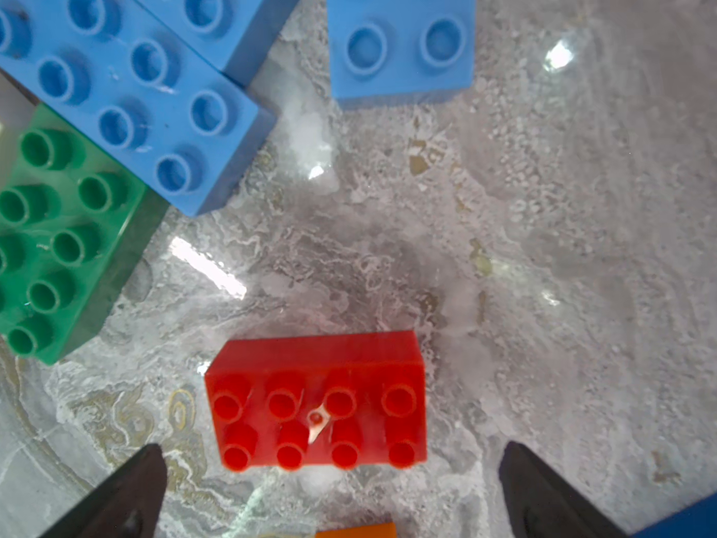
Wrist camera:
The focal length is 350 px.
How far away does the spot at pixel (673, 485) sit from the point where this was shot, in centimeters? 13.2 cm.
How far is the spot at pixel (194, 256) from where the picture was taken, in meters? 0.108 m.
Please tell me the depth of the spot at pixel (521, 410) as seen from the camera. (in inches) 4.9 in.
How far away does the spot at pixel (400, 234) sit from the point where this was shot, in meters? 0.107 m.
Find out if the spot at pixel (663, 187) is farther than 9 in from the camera No.
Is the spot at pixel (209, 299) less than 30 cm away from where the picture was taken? Yes.
